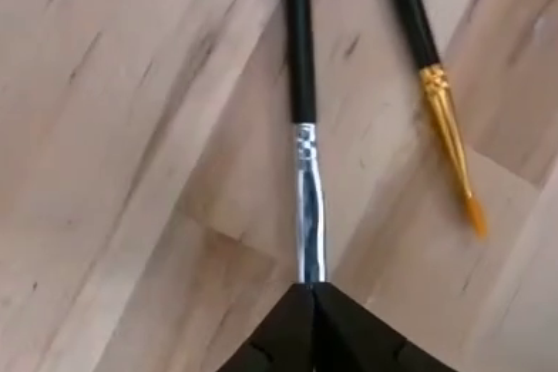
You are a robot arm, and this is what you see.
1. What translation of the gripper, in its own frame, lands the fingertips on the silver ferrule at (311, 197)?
0.0 inches to the left; 0.8 inches up; 0.6 inches forward.
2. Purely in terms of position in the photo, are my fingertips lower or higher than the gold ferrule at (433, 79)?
Lower.
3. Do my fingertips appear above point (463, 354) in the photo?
Yes.
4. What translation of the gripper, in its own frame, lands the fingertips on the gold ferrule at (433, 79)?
1.2 inches to the right; 1.9 inches up; 1.1 inches forward.
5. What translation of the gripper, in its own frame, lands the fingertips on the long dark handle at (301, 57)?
0.2 inches to the left; 2.1 inches up; 0.9 inches forward.
